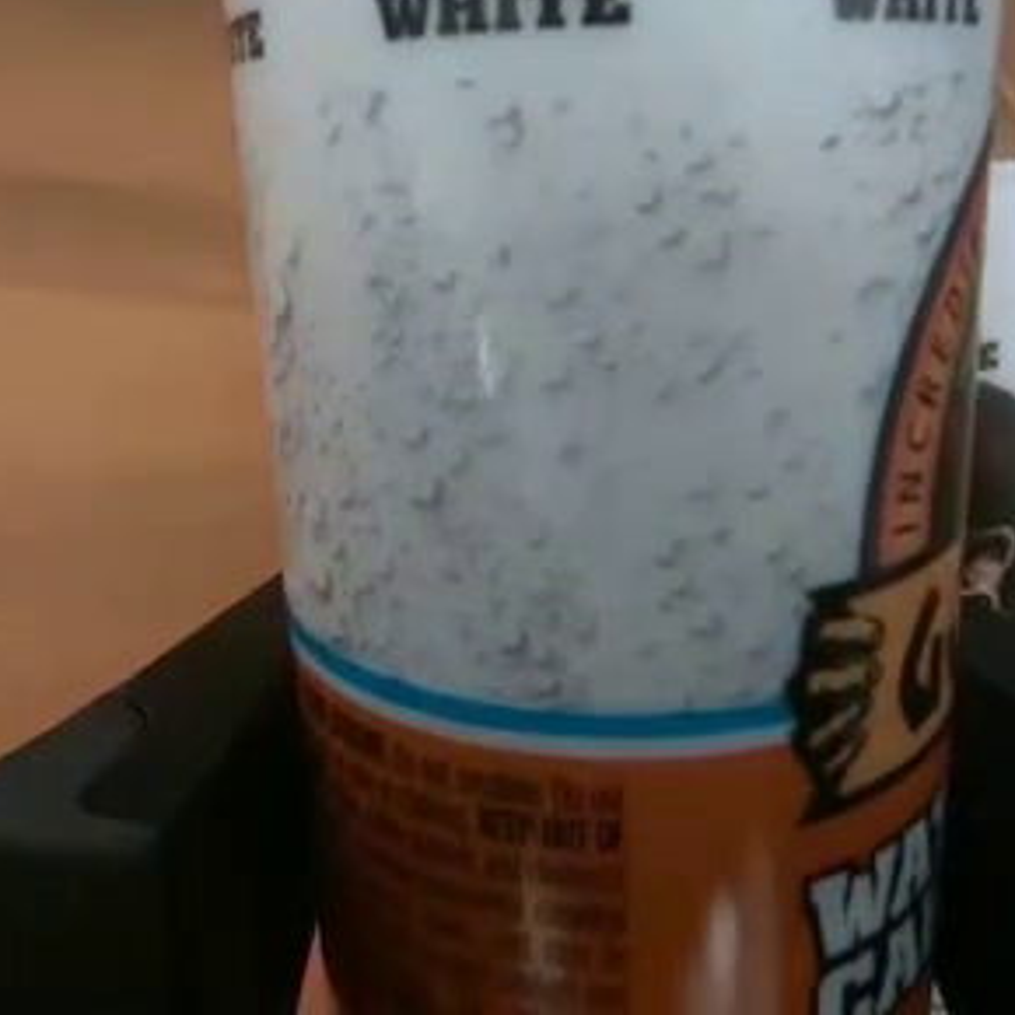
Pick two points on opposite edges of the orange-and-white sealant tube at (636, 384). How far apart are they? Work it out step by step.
True size ≈ 4.4 cm
Edges: (267, 384), (971, 384)
Apparent size = 971 − 267 = 704 px
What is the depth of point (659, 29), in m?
0.058
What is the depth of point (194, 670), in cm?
7.9
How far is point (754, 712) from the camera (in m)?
0.065
